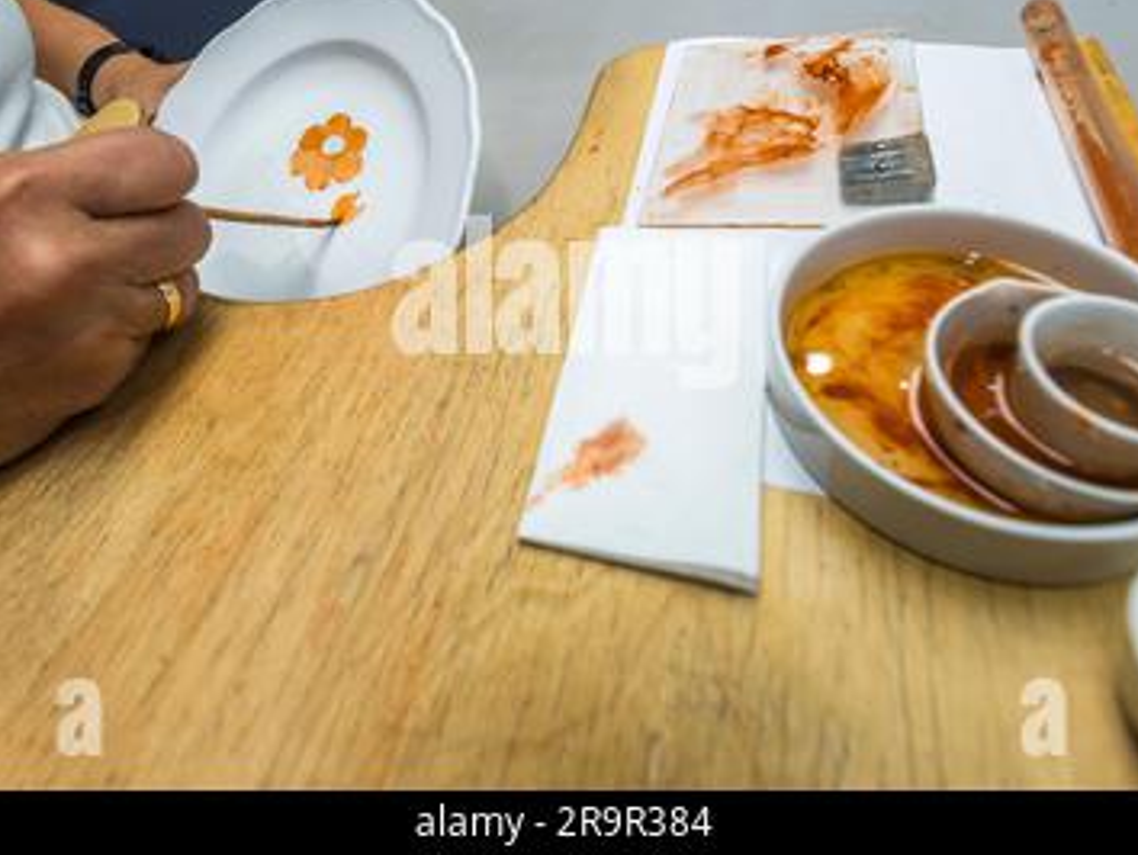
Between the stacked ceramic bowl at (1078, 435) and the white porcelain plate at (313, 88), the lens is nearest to the stacked ceramic bowl.
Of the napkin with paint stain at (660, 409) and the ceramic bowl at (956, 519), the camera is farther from the napkin with paint stain.
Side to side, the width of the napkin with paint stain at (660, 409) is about 2.7 in.
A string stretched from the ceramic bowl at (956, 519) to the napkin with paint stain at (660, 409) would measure 4.1 in.
